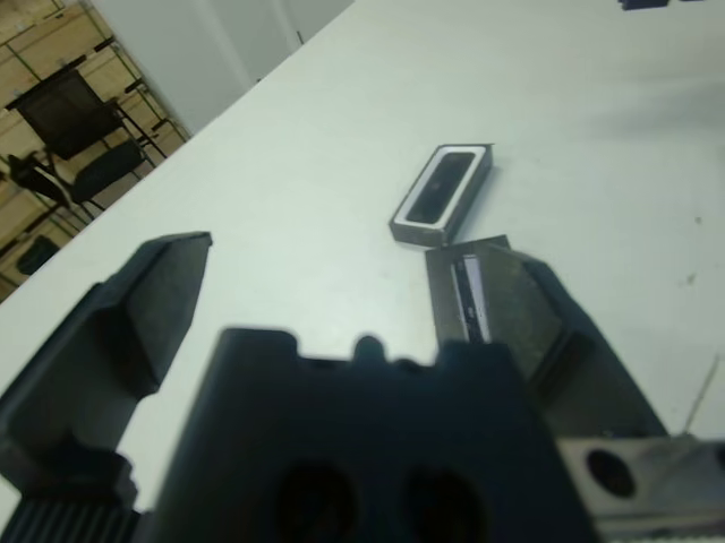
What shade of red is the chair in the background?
It's black, not red.
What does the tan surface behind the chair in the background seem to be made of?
Wood
How distant is the spot at (467, 292) from the spot at (185, 119)? Tell me briefly.
~263.6 cm
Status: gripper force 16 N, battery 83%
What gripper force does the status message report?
The reported gripper force is 16 N.
For this photo, is the spot at (467, 292) or the spot at (508, 203) closer to the camera? Answer in a sentence.
The spot at (467, 292) is closer to the camera.
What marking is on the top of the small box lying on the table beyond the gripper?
It has a dark elongated rectangle framed by a white border with rounded corners.
Do you think the spot at (287, 248) or the spot at (185, 119) is closer to the camera? Tell me briefly.
The spot at (287, 248), I think.
